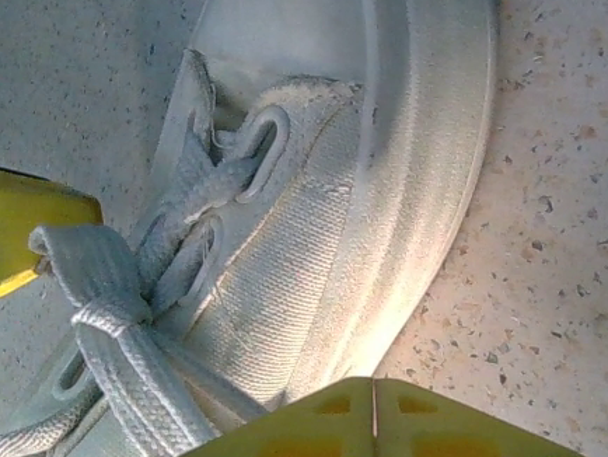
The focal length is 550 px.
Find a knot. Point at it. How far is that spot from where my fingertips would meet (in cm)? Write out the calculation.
Where the fingertips would meet: at (377, 407), depth ≈ 9.3 cm
Knot: at (109, 316), depth ≈ 12.6 cm
Ahead = object depth − fingertip depth = 12.6 − 9.3 = 3.3 cm
Right of the fingertips ≈ -6.1 cm
Down from the fingertips ≈ -0.9 cm
Distance = √(ahead² + right² + down²) = √(3.3² + (-6.1)² + (-0.9)²) = 7.0 cm
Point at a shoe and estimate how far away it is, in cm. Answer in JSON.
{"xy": [321, 145], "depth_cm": 12.3}
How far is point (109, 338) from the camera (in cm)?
12.3
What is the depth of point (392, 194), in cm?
11.9
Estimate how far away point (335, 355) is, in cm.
13.0
